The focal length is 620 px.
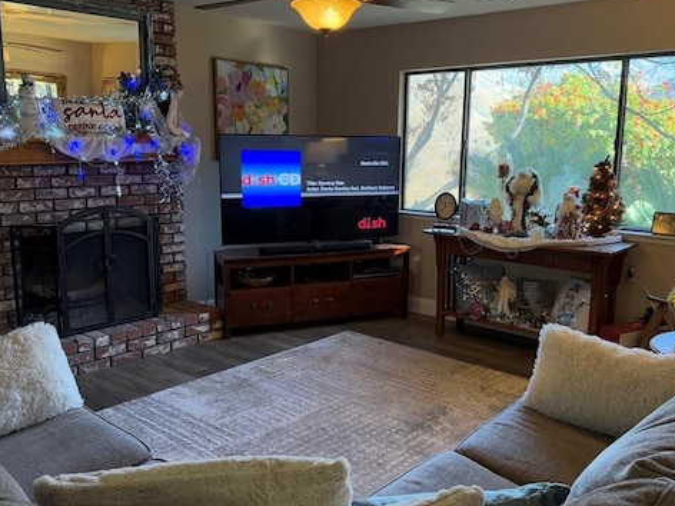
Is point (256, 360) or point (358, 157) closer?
point (256, 360)

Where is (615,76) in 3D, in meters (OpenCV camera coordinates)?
(1.93, -1.23, 4.25)

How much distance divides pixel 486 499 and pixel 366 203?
12.9ft

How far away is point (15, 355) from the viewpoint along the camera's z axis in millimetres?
2141

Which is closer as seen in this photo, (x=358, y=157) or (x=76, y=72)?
(x=76, y=72)

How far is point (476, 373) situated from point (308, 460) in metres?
3.04

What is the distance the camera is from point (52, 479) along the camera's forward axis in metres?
1.12

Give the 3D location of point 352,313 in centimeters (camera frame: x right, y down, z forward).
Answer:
(13, 50, 513)

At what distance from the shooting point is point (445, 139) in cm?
524

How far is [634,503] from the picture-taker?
0.92 meters

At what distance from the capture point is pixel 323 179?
197 inches

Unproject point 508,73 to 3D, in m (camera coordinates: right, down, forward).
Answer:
(1.33, -1.40, 4.79)

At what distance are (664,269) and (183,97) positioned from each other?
3.71m

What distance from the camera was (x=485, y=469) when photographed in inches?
76.1

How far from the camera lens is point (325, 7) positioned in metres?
2.76

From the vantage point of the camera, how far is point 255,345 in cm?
458

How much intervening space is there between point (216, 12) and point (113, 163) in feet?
4.99

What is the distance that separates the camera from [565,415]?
84.8 inches

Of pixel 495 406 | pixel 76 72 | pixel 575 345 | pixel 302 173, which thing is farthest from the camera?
pixel 302 173

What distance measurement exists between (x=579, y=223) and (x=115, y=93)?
3.23 meters

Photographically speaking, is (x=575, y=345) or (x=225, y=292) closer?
(x=575, y=345)

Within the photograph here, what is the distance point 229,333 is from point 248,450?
5.99 ft

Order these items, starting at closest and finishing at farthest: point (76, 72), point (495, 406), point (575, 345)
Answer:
1. point (575, 345)
2. point (495, 406)
3. point (76, 72)
